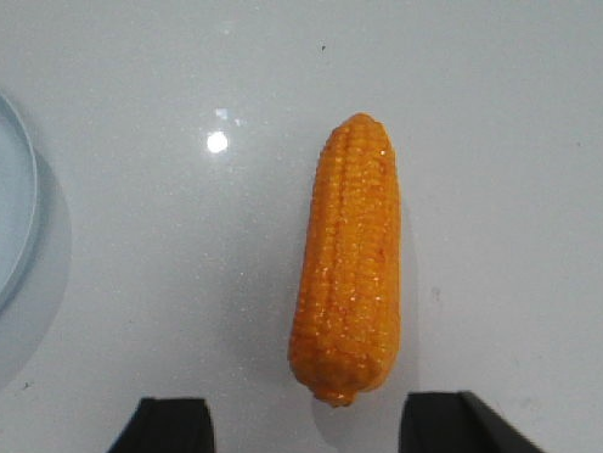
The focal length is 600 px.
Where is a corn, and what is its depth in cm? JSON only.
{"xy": [343, 346], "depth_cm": 23.3}
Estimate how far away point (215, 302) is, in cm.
29.4
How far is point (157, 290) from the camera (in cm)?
29.8
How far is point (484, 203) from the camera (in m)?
0.30
